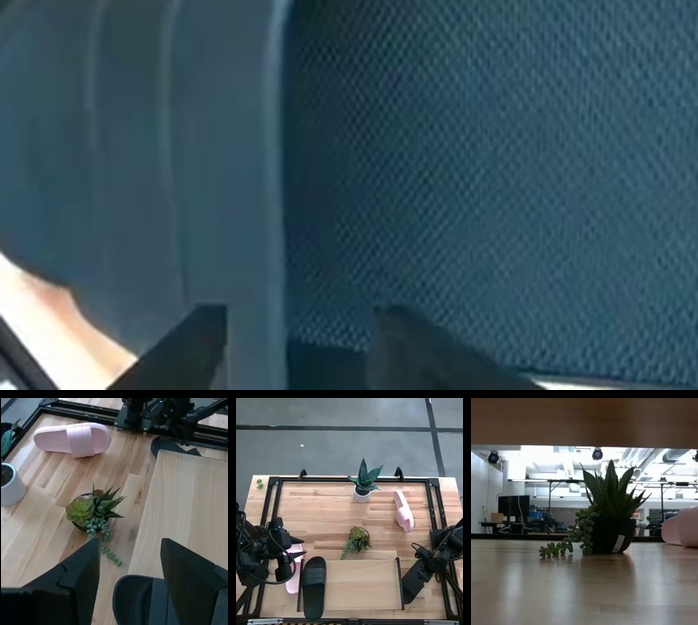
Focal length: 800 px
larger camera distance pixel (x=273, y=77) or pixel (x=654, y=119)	pixel (x=654, y=119)
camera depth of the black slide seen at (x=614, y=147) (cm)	15
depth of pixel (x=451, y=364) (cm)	9
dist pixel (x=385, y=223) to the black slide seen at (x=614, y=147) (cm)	4
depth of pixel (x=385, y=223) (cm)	16
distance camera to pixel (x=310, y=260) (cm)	17
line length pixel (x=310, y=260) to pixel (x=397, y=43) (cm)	5
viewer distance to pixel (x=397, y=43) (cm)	15
